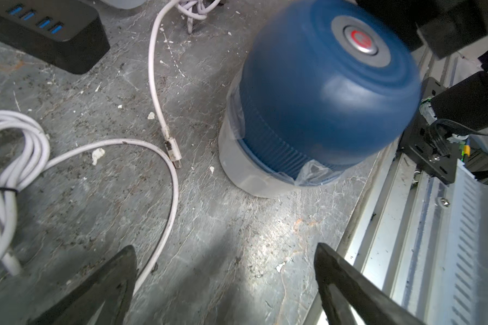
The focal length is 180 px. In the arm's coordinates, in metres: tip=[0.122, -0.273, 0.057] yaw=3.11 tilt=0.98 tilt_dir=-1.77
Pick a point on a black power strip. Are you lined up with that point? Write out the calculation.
Black power strip: at (55, 29)
Where the gripper would land if lowered vertically: (211, 258)
Gap right in the picture: about -0.135 m
Gap up in the picture: about 0.147 m
Picture right, in the arm's axes = (cos(yaw), sin(yaw)) = (cos(3.11), sin(3.11)) = (-1.000, 0.032)
Picture up, in the arm's axes = (-sin(yaw), cos(yaw)) = (-0.032, -1.000)
Move = gap right * picture right + gap up * picture up = -0.135 * (-1.000, 0.032) + 0.147 * (-0.032, -1.000) = (0.130, -0.151) m
Goal = tip + move = (0.122, -0.273) + (0.130, -0.151) = (0.252, -0.424) m
Distance to move = sqrt(0.130^2 + (-0.151)^2) = 0.199 m
Lined up (within 0.02 m)? 0.199 >= 0.02, so no
